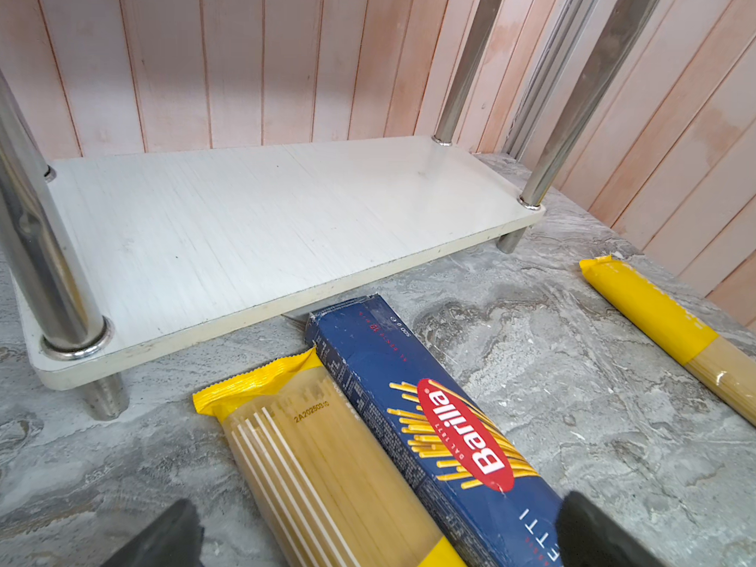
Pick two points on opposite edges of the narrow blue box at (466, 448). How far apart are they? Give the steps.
Actual size ≈ 6.8 cm
Edges: (413, 489), (496, 427)
Size in pixels = sqrt((496 - 413)^2 + (489 - 427)^2) = 104 px
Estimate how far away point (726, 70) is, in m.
0.540
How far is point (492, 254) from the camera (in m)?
0.484
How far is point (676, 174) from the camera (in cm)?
61.2
